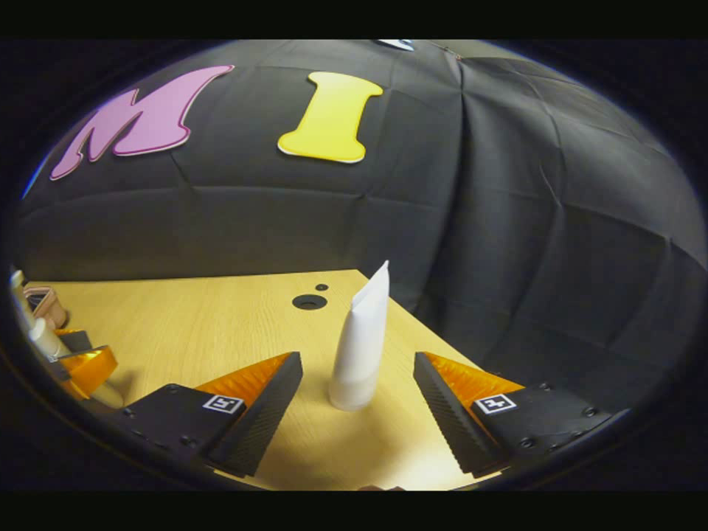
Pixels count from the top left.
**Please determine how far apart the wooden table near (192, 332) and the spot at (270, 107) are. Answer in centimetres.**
40.7 cm.

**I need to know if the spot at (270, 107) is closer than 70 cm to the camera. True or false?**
True.

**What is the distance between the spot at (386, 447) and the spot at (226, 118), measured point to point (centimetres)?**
51.3 cm.

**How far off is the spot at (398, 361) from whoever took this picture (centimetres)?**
24.6 cm.

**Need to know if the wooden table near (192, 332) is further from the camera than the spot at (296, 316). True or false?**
False.

